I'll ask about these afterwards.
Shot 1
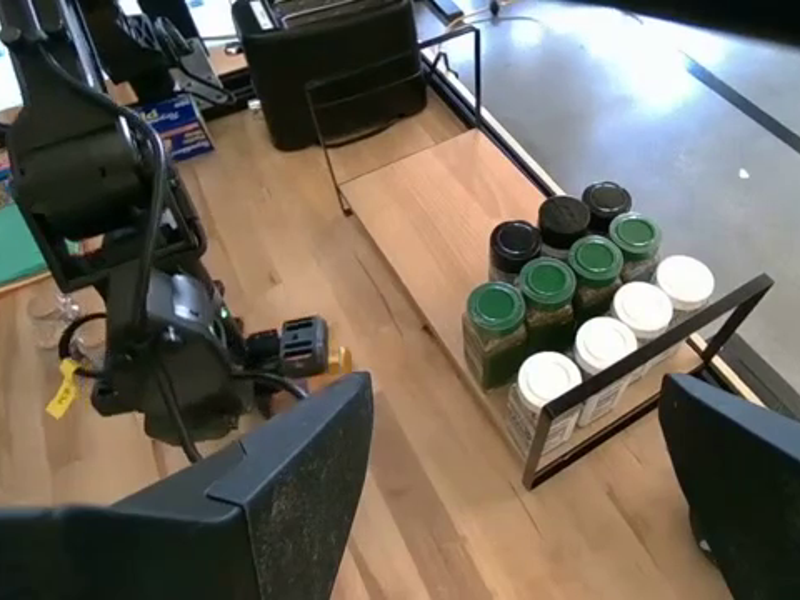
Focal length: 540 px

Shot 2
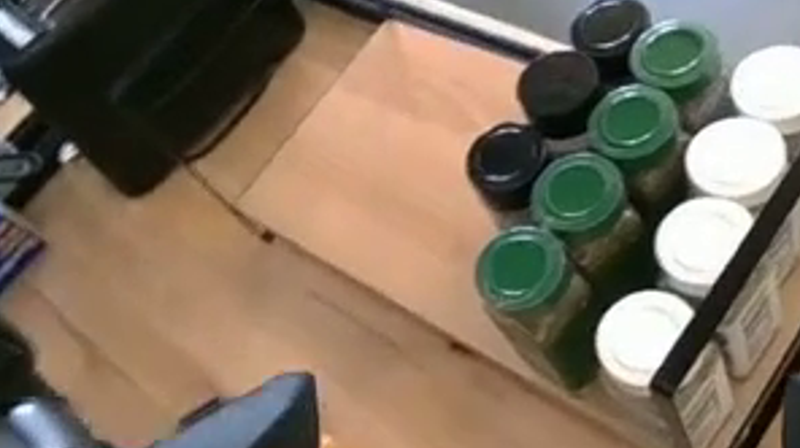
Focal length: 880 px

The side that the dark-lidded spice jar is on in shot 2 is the right.
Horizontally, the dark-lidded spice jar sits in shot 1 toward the right.
